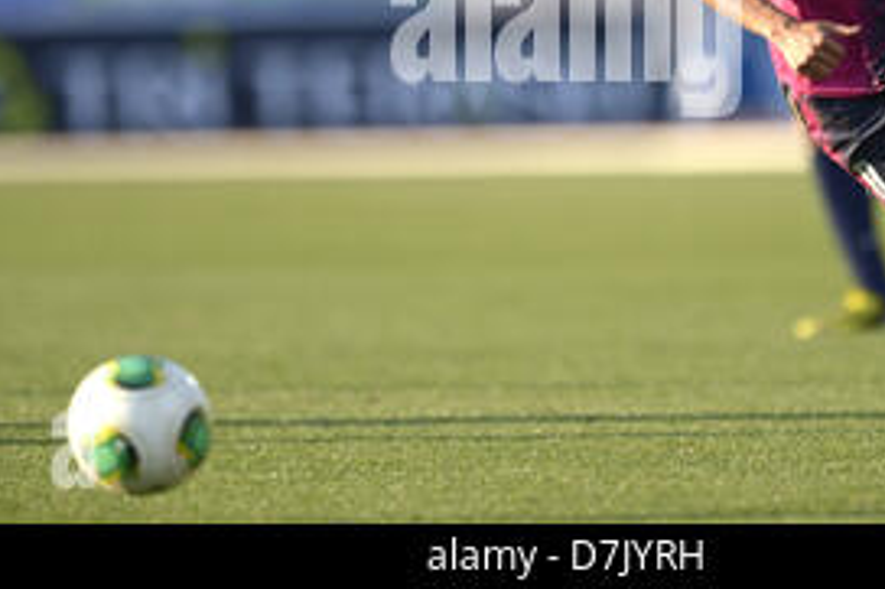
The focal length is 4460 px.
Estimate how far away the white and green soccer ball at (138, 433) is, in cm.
939.1
